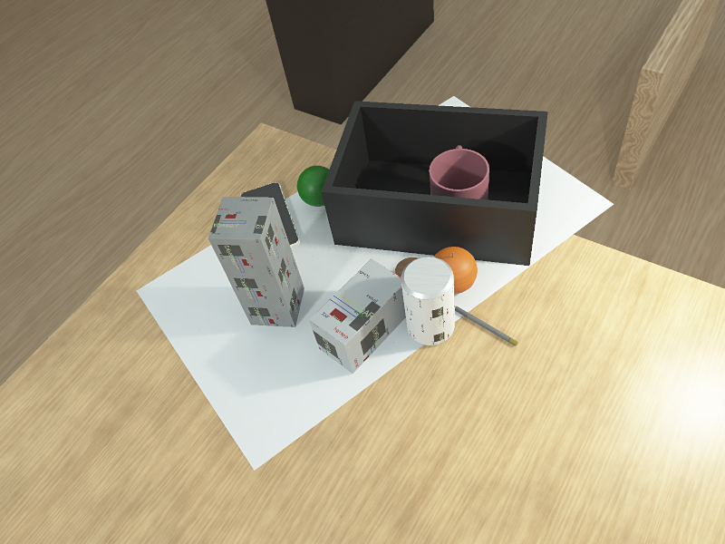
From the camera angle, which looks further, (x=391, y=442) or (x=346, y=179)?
(x=346, y=179)

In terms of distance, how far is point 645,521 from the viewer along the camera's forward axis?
2.375 ft

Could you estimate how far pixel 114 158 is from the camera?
2.423 metres

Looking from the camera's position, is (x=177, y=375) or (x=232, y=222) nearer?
(x=232, y=222)

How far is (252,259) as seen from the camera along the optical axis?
2.665 feet

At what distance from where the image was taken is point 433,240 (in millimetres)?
954

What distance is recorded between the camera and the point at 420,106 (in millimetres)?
1008

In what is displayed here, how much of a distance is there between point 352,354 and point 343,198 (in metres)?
0.226

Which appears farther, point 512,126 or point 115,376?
point 512,126

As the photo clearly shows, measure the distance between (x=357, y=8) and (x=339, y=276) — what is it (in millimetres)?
1494

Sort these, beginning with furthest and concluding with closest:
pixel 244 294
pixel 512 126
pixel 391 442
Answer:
pixel 512 126
pixel 244 294
pixel 391 442

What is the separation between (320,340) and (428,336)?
0.478 ft

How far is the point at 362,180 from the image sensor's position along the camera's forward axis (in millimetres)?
1091

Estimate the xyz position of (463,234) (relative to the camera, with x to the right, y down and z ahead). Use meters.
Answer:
(0.145, -0.054, 0.926)

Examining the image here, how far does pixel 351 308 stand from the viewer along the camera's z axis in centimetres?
84.9

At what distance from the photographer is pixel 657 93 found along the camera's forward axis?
5.655ft

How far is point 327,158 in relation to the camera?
1.140m

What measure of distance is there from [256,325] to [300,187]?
0.777ft

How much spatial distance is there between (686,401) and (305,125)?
184.8 centimetres

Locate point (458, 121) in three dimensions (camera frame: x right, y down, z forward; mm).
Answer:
(148, -233, 1004)

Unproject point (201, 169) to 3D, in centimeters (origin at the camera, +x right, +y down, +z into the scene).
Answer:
(-57.9, -37.0, 232.7)

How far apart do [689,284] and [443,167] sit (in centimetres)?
38.5

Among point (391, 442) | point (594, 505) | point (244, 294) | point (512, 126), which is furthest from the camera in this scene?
point (512, 126)
